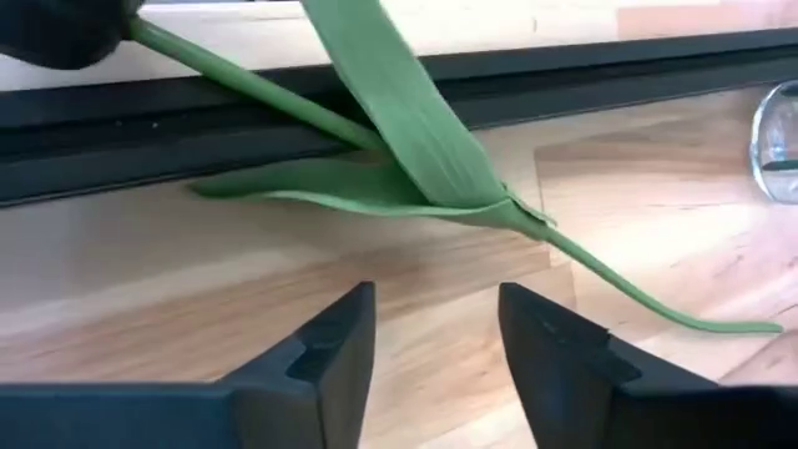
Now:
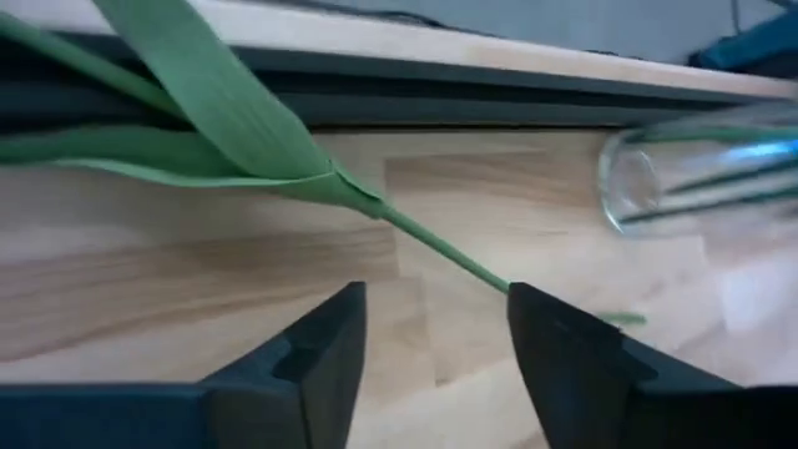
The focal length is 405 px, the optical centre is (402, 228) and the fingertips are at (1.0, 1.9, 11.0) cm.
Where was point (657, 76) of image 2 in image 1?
out of view
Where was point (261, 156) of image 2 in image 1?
[450, 188]
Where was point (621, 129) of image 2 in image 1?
[777, 83]
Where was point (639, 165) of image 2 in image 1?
[792, 119]
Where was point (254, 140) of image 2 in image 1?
[447, 173]
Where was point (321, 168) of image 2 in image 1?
[497, 196]
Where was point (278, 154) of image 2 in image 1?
[465, 185]
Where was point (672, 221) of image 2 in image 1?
out of view
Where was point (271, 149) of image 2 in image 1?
[460, 181]
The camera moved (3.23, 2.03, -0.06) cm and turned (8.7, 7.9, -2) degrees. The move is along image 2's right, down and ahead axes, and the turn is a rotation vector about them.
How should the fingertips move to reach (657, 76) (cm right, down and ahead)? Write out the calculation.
Match in image 1: out of view, so can't triangulate
Depth ≈ 21.3 cm
Right of the camera ≈ 13.6 cm
Down from the camera ≈ -8.1 cm
From the fingertips = (right, down, depth) - fingertips = (13.6, -8.1, 21.3) - (1.0, 1.9, 11.0) = (12.6, -10.0, 10.3) cm
Between the fingers? no
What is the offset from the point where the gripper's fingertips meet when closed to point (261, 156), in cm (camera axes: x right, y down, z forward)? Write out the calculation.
Match in image 1: (450, 188)
Lens distortion: small
Corrected for the turn = (450, 188) rotated by (-8.7, -7.9, 2) degrees = (394, 251)
Parallax in x = 394 - 261 = 133 px
Pixels from centre = 394 - 402 = -8 px
Depth = (focal length * move right - pixels from centre * move ahead) / parallax = (405 * 3.23 - (-8) * (-0.06)) / 133 = (1308.15 - 0.48) / 133 = 1307.67 / 133 = 9.8 cm
Right of the camera = (x - centre x) * depth / focal length = (261 - 402) * 9.8 / 405 = -3.4 cm
Down from the camera = (y - centre y) * depth / focal length = (156 - 228) * 9.8 / 405 = -1.7 cm
From the fingertips = (right, down, depth) - fingertips = (-3.4, -1.7, 9.8) - (1.0, 1.9, 11.0) = (-4.4, -3.6, -1.2) cm
Between the fingers? no
